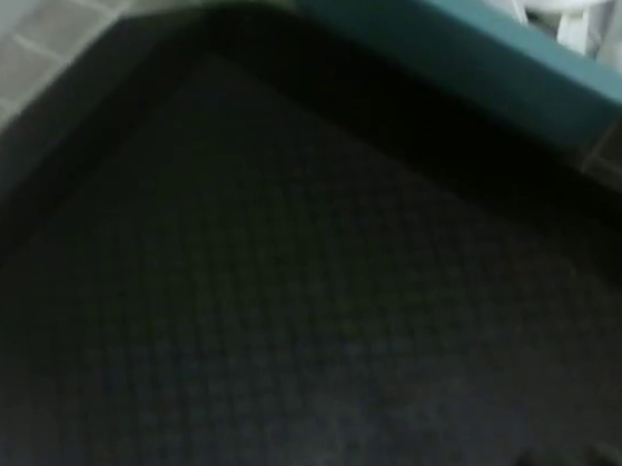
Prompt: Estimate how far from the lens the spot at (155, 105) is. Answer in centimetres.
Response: 49.4 cm

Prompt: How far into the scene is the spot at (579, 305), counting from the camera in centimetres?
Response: 46.5 cm

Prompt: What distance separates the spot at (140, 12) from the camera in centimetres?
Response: 52.9 cm

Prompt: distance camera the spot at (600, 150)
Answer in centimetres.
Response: 51.3 cm

